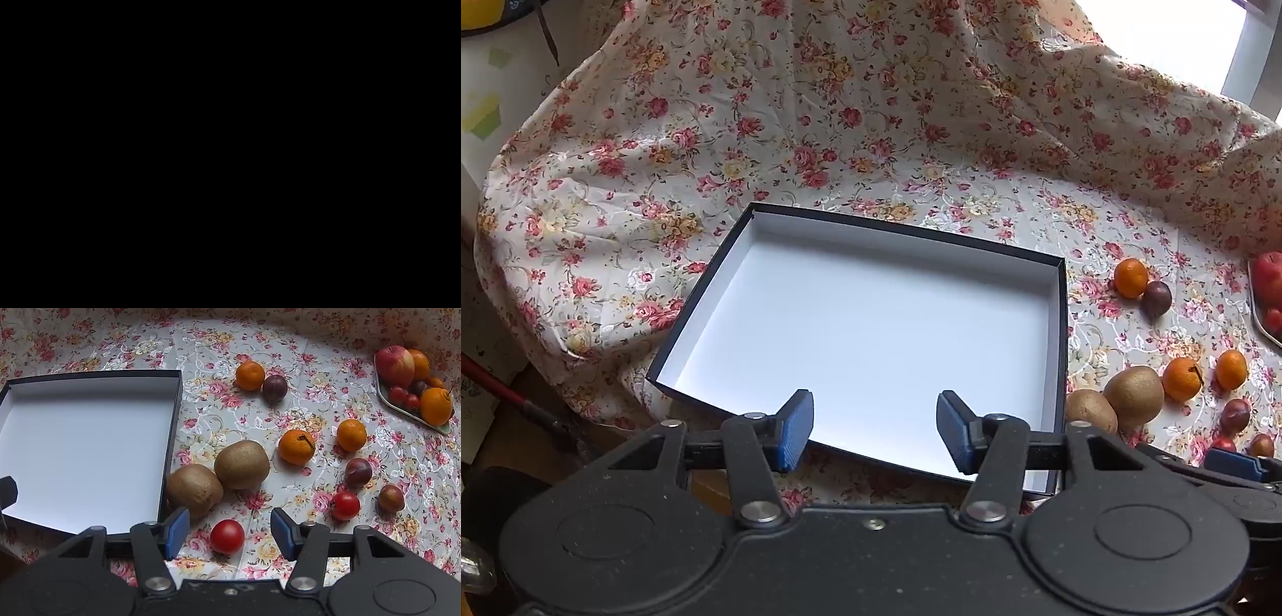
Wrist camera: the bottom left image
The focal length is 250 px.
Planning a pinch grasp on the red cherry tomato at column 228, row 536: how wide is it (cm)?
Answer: Looks like 3.3 cm.
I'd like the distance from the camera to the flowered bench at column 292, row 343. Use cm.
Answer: Close to 39.3 cm.
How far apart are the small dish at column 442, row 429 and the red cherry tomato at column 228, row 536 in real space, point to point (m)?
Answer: Roughly 0.422 m.
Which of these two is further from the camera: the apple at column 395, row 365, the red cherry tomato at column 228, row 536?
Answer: The apple, by depth.
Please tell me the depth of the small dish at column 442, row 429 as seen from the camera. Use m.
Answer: Roughly 0.332 m from the viewpoint.
